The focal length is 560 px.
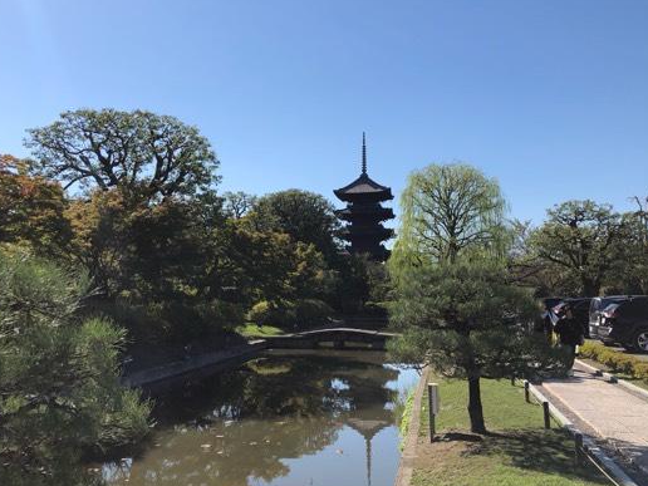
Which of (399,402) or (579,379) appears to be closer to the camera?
(579,379)

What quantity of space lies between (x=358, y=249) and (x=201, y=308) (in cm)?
3494

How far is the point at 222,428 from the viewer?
551 inches

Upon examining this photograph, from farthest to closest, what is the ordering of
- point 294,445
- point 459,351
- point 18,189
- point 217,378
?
point 217,378 → point 18,189 → point 294,445 → point 459,351

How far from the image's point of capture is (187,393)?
733 inches

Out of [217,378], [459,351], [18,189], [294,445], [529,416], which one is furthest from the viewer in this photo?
[217,378]

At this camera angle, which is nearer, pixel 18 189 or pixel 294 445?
pixel 294 445

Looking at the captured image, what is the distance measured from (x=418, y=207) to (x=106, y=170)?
1697cm

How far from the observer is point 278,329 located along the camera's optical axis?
3883 centimetres

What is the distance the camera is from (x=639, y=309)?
634 inches

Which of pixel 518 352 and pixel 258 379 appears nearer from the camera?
pixel 518 352

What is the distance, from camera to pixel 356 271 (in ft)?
162

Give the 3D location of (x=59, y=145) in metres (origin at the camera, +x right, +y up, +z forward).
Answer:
(-14.41, 5.34, 30.16)

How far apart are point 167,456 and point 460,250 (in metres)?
18.3

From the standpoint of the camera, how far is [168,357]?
73.4ft

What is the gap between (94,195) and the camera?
20884 millimetres

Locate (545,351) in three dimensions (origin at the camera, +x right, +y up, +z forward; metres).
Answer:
(3.31, -1.62, 8.61)

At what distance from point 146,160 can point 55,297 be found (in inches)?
1144

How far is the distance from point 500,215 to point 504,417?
18054 millimetres

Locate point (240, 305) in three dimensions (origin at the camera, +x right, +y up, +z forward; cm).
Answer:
(-442, -332, 2969)

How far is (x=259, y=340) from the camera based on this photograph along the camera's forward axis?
3214 centimetres

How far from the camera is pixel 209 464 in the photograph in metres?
11.2

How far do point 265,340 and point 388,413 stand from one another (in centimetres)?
1776
